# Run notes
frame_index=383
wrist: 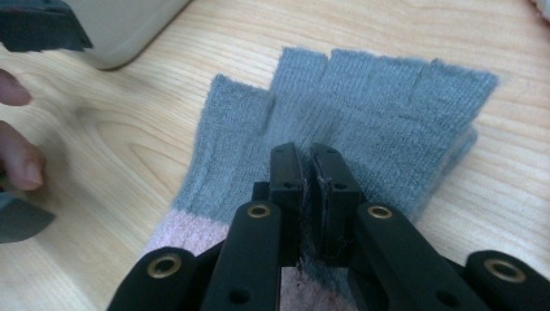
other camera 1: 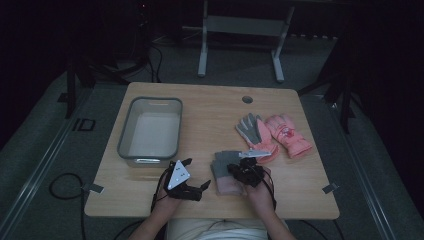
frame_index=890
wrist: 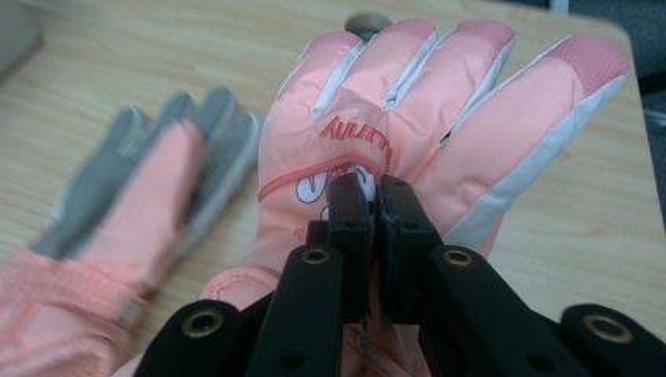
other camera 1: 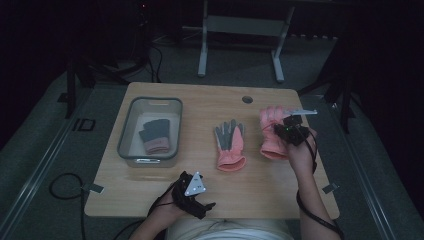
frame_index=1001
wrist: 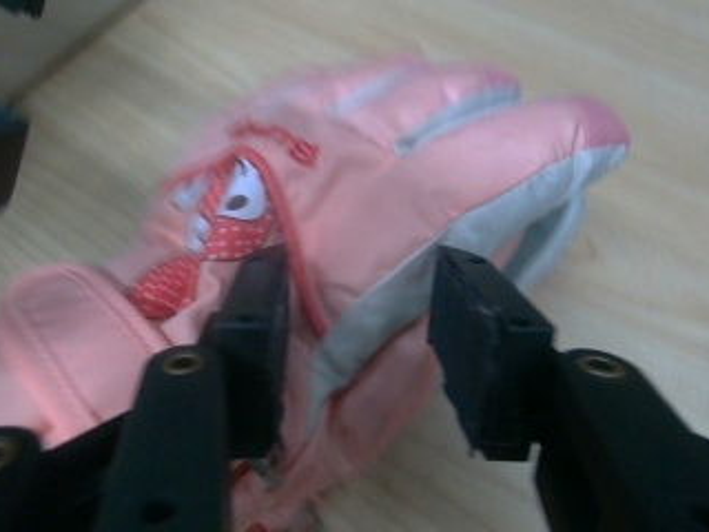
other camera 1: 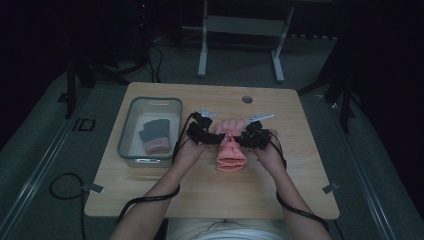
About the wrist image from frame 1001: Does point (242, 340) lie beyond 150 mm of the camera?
No
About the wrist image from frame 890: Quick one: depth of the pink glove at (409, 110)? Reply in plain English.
From the lens, the pink glove at (409, 110) is about 135 mm away.
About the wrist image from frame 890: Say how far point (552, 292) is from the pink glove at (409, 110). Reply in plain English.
The distance of point (552, 292) from the pink glove at (409, 110) is about 168 mm.
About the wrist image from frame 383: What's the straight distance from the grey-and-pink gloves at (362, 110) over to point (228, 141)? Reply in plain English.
The distance separating the grey-and-pink gloves at (362, 110) and point (228, 141) is roughly 66 mm.
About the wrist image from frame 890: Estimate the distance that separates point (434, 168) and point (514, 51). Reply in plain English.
The distance from point (434, 168) to point (514, 51) is 280 mm.
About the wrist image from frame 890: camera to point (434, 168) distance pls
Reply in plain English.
The range from the camera to point (434, 168) is 119 mm.
